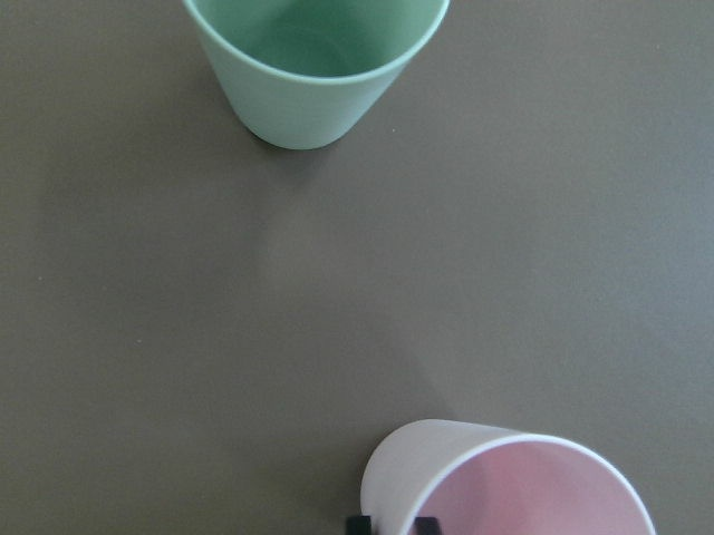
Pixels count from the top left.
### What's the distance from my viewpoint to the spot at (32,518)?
approx. 0.184 meters

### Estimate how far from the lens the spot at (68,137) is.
approx. 0.201 meters

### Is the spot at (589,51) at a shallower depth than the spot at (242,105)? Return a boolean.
false

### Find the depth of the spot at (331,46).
approx. 0.219 meters

